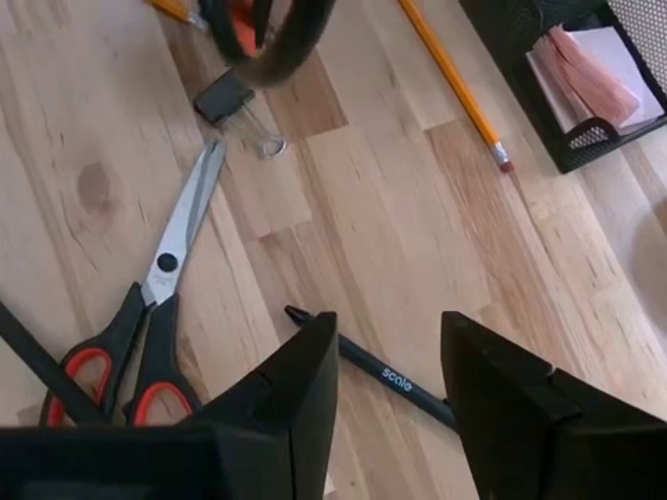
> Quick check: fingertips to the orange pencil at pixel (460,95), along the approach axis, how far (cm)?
Approx. 22.1 cm.
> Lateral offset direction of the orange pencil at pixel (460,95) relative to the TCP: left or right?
Right.
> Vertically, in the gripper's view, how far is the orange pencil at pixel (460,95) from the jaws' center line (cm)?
Up by 4.7 cm.
